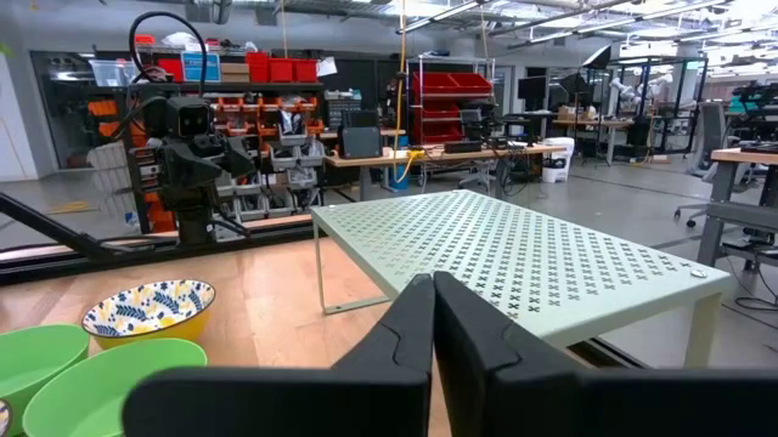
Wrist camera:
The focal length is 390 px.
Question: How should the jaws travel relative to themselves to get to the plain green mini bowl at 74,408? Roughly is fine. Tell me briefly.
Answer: 27 cm left, 20 cm down and 14 cm forward in the gripper frame.

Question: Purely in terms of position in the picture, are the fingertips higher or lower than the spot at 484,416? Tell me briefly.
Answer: In the picture, the fingertips appear higher than the spot at 484,416.

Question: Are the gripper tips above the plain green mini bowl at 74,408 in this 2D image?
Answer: Yes.

